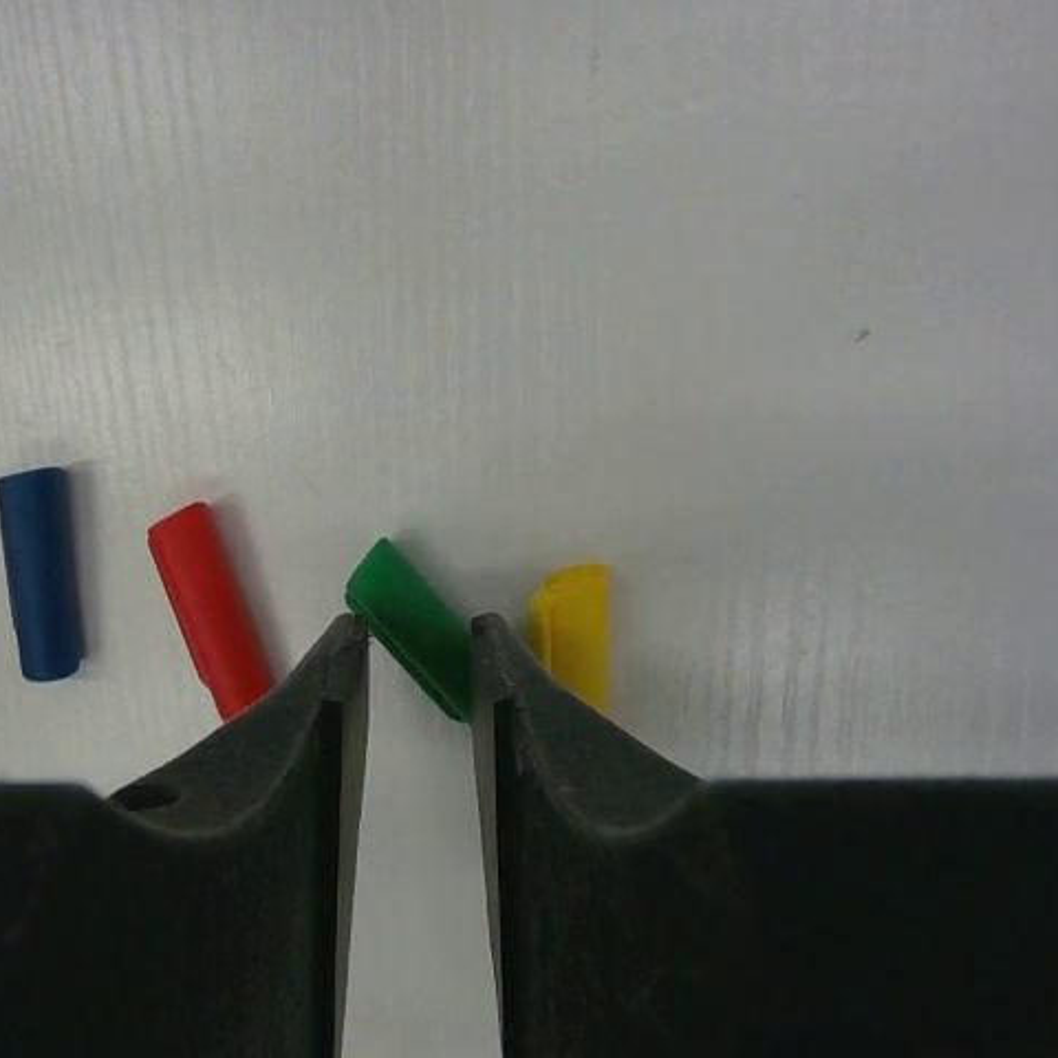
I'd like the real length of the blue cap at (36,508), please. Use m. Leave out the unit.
0.040
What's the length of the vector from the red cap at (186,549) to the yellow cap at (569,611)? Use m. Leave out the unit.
0.069
